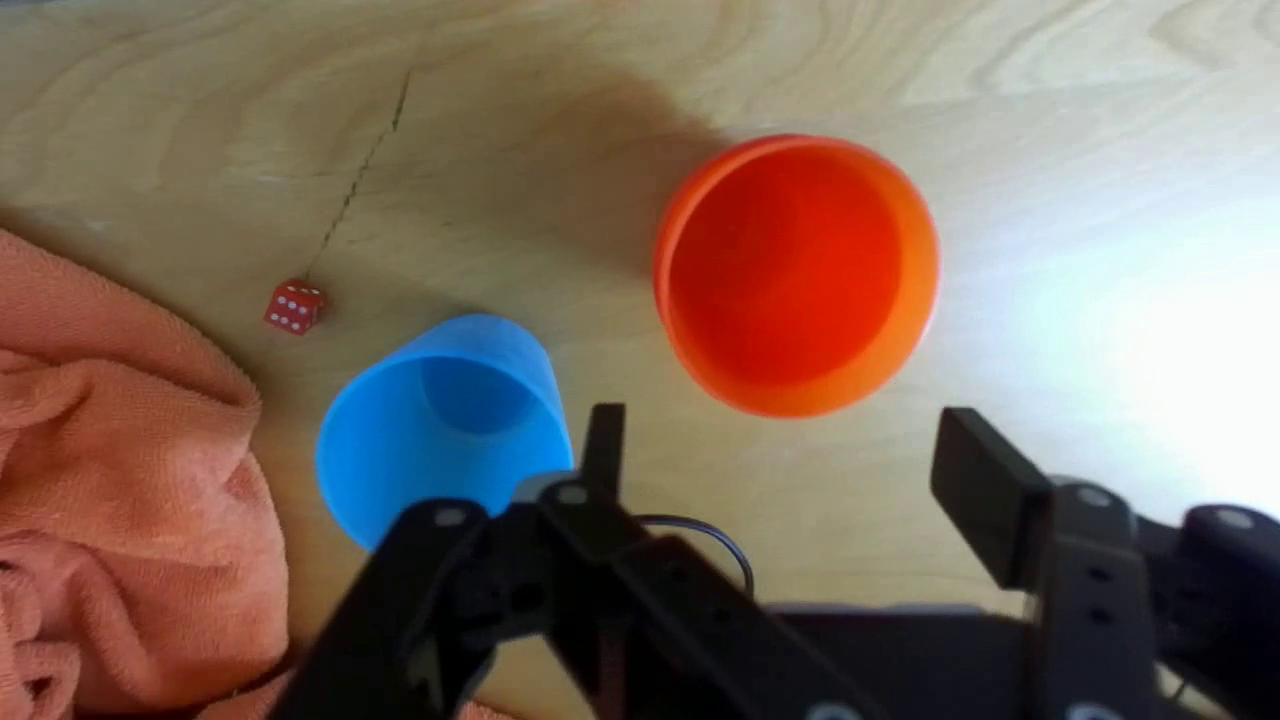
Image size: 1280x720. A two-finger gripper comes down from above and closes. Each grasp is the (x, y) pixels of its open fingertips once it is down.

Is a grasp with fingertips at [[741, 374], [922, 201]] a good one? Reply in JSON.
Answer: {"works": false, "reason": "finger_hits_object"}

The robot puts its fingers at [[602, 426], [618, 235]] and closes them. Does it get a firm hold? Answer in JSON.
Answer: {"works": false, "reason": "slips"}

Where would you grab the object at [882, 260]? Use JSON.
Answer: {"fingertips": [[717, 249], [934, 328]]}

